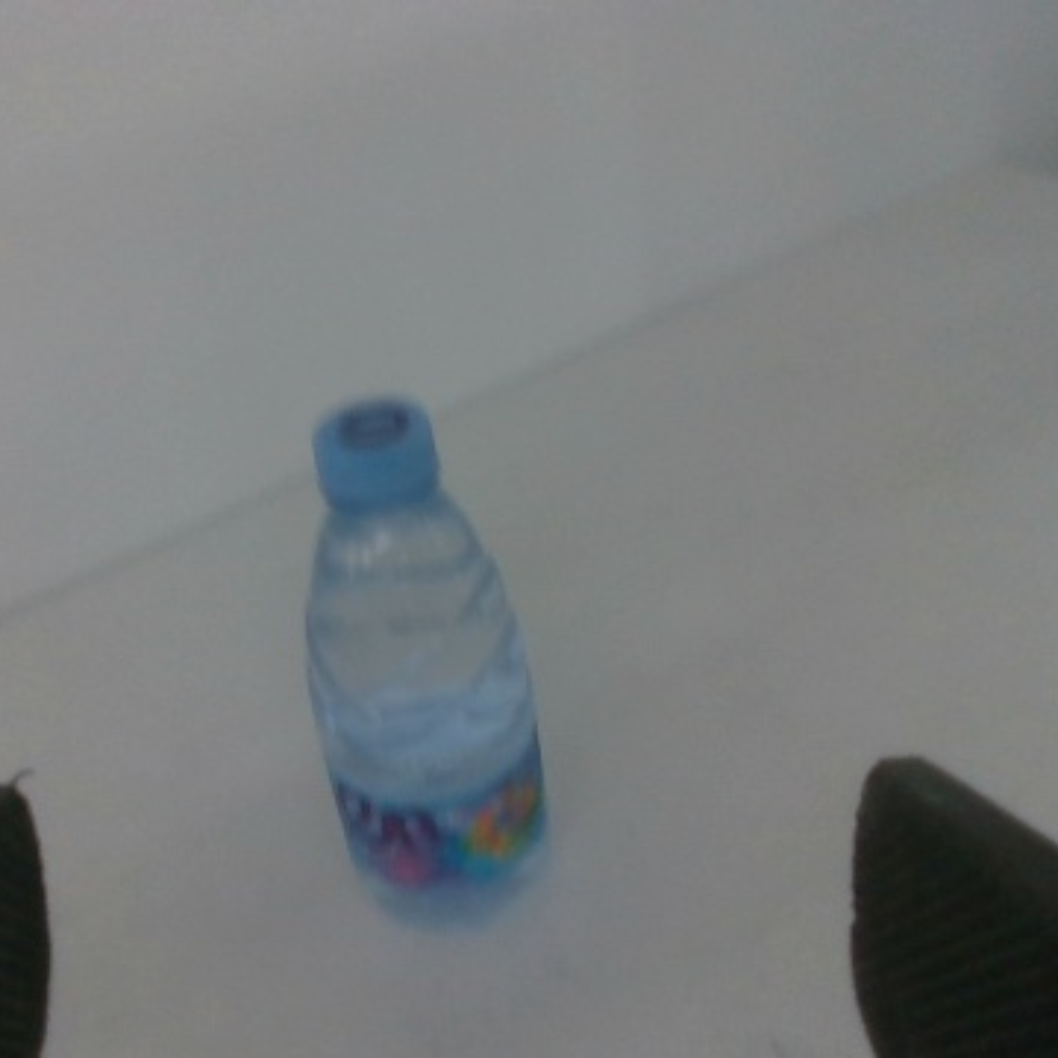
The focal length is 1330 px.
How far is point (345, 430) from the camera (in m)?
0.339
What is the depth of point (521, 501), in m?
0.589
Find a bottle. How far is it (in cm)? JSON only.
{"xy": [427, 674], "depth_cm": 35.6}
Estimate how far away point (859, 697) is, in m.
0.461
